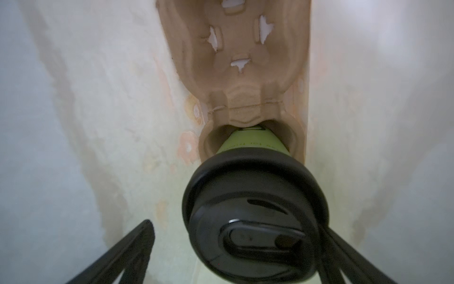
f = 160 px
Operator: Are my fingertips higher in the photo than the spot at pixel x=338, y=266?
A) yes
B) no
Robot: A) yes
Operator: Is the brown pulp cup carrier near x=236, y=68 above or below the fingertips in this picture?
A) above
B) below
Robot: A) above
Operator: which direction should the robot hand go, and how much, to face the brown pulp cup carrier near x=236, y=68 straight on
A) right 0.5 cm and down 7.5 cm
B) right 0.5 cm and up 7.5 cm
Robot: B) right 0.5 cm and up 7.5 cm
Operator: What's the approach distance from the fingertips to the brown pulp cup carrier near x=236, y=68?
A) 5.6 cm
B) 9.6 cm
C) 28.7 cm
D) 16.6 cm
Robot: B) 9.6 cm
